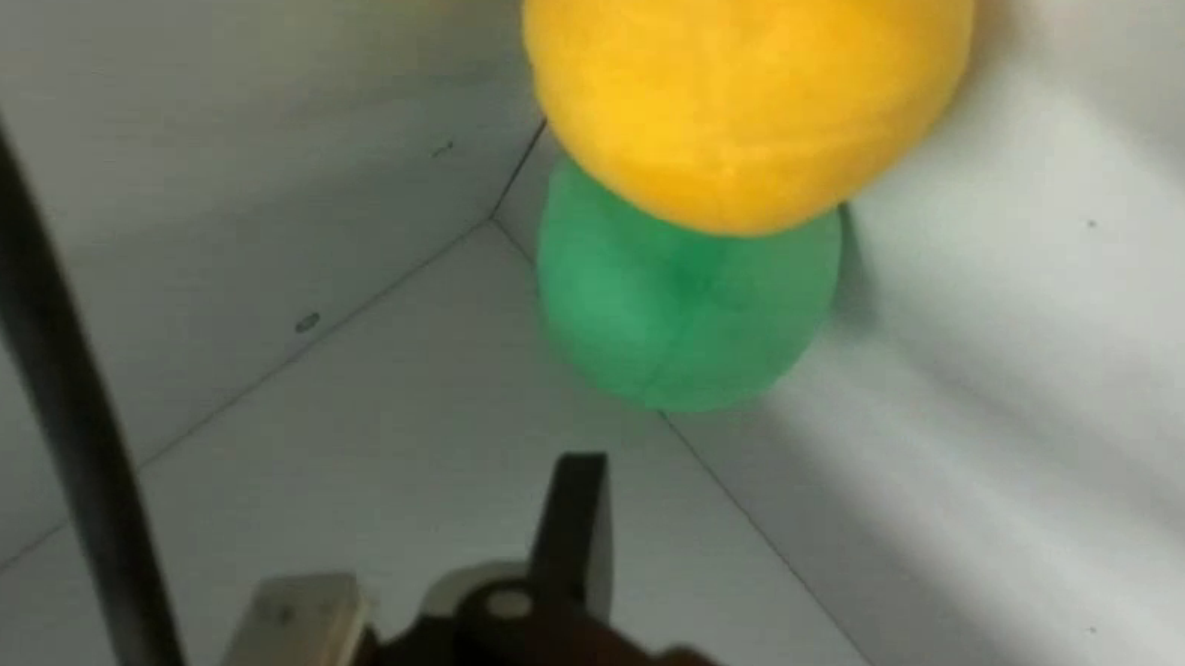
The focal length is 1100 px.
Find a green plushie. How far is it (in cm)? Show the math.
Location: (687, 310)
Edge pixels: (537, 270), (821, 324)
Apparent size = √((821 - 537)² + (324 - 270)²) = 289 px
Real size ≈ 5.6 cm
Depth = focal length · real size / apparent size = 1100 · 5.6 / 289 = 21.3 cm
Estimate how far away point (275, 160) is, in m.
0.186
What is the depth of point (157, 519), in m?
0.302
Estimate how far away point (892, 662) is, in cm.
35.9
